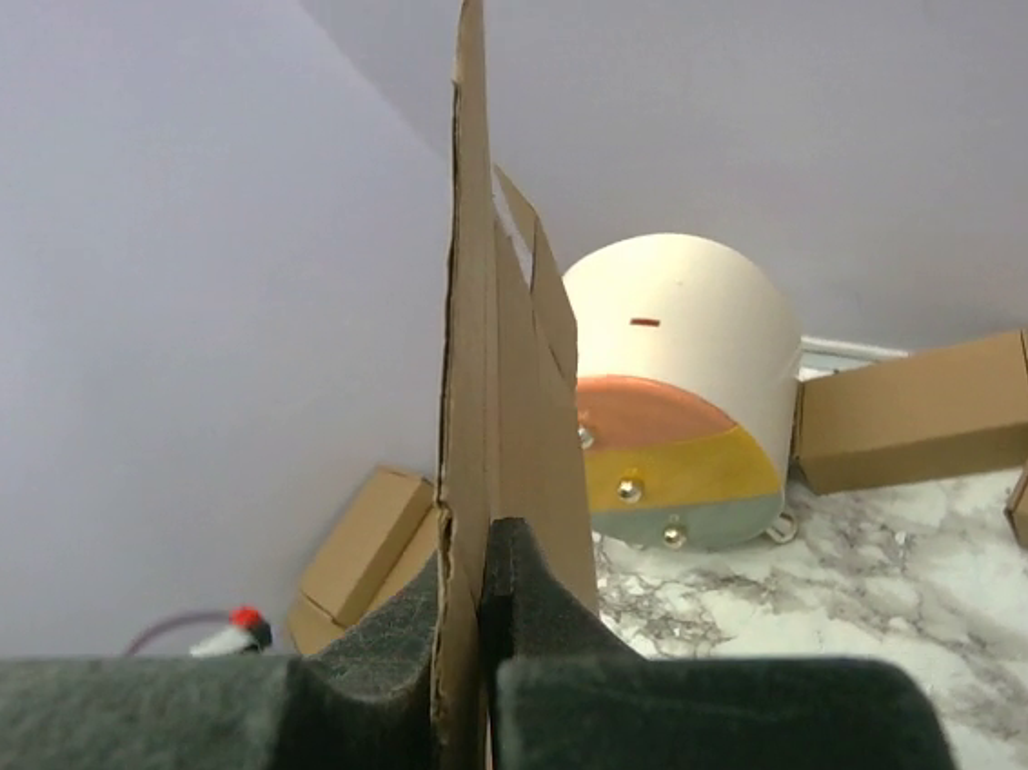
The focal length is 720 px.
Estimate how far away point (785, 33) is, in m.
0.481
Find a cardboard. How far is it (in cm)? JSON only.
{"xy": [945, 413], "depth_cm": 55.4}
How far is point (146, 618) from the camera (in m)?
0.889
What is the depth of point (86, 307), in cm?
77.5
